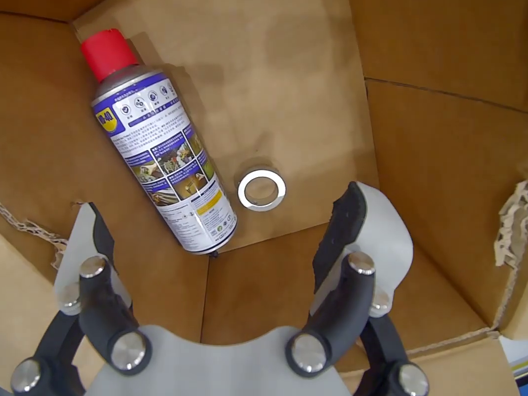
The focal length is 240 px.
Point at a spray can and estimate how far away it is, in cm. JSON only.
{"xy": [161, 155], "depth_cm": 17.5}
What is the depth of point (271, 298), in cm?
22.8
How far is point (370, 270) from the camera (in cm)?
6.8
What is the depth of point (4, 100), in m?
0.12
